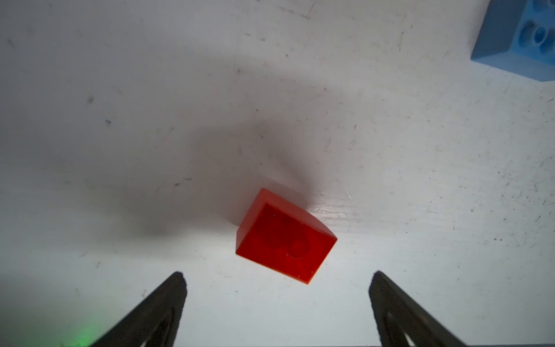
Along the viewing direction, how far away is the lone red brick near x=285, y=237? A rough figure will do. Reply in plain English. That's 0.11 m.
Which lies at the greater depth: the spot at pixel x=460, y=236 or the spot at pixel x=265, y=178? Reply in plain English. That would be the spot at pixel x=460, y=236.
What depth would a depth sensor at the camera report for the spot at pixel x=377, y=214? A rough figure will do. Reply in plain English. I'd say 0.14 m.
